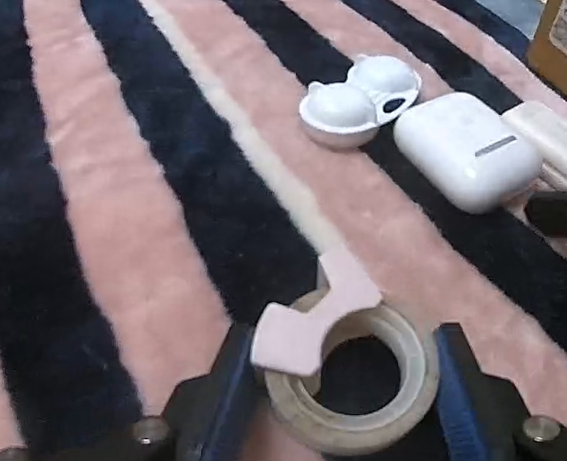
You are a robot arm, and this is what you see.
Input: From where the camera sits, does the spot at pixel column 154, row 360 lie nearer than the spot at pixel column 146, row 161? (yes/no)
Output: Yes.
Input: Distance between the spot at pixel column 464, row 347 and the spot at pixel column 434, row 366 please
In centimetres, please. Answer in a sentence.
Output: The 3D distance between the spot at pixel column 464, row 347 and the spot at pixel column 434, row 366 comes to 1.0 centimetres.
Input: Compare the spot at pixel column 244, row 199 with the spot at pixel column 464, row 347: which one is closer to the camera? Answer in a sentence.
Output: From the camera's viewpoint, the closer of the spot at pixel column 244, row 199 and the spot at pixel column 464, row 347 is the spot at pixel column 464, row 347.
Input: From the spot at pixel column 452, row 311, how far is the spot at pixel column 351, row 189 (centimetres)? Answer in a sentence.
Output: A straight line from the spot at pixel column 452, row 311 to the spot at pixel column 351, row 189 would be 5.4 centimetres long.
